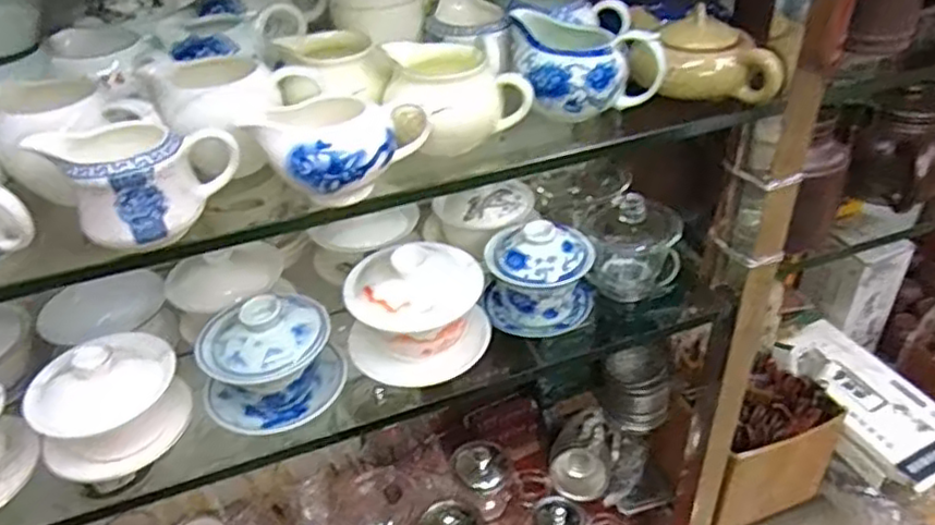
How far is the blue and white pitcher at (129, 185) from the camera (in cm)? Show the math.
Edge pixels: (20, 144), (238, 165)
Actual span: about 13.1 cm
Apparent span = sqrt((238 - 20)^2 + (165 - 144)^2) = 219 px
Focal length: about 710 px
Distance from the camera = focal length * actual span / apparent span = 710 * 13.1 / 219 = 42.5 cm
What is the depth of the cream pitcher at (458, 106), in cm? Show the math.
Edge pixels: (382, 97), (534, 97)
Actual span: about 10.4 cm
Apparent span = 534 - 382 = 152 px
Distance from the camera = focal length * actual span / apparent span = 710 * 10.4 / 152 = 48.6 cm
